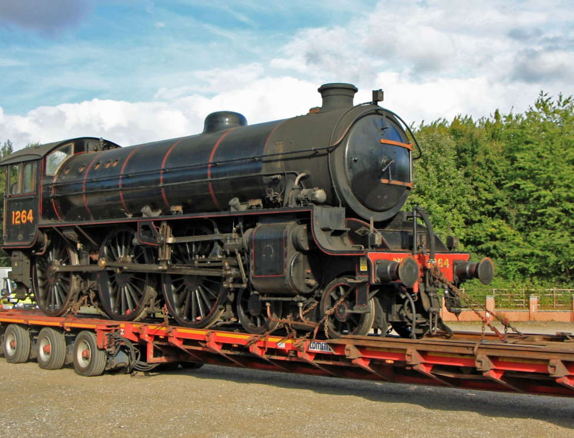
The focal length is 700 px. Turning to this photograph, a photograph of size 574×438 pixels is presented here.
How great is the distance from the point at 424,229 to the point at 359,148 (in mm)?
1898

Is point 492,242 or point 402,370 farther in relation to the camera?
point 492,242

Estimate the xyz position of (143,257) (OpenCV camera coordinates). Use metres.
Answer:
(-2.62, 0.71, 12.66)

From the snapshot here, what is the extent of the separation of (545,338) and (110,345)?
22.8 feet

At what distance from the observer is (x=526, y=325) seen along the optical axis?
24.6 m

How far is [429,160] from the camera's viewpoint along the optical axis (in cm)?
3261

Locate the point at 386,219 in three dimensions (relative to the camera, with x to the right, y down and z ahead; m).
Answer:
(1.55, 0.01, 10.97)

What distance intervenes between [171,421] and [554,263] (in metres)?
24.4

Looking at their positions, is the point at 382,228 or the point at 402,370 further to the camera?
the point at 382,228

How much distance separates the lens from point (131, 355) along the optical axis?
39.5 feet

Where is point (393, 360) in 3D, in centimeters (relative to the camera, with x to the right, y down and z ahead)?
(128, 170, 856)

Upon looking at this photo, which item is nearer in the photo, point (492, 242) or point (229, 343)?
point (229, 343)

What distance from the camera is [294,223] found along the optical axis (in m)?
9.84

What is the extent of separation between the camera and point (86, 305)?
551 inches

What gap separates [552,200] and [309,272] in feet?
72.7

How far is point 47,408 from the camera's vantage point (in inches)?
357

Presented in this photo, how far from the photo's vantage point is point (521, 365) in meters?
7.75

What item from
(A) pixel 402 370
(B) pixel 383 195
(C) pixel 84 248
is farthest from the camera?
(C) pixel 84 248

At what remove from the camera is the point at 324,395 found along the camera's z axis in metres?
9.93

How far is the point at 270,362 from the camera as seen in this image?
1056cm

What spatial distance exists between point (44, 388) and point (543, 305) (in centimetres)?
2079

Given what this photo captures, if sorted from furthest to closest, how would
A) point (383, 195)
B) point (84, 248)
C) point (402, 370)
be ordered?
point (84, 248) → point (383, 195) → point (402, 370)

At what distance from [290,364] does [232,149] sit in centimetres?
353
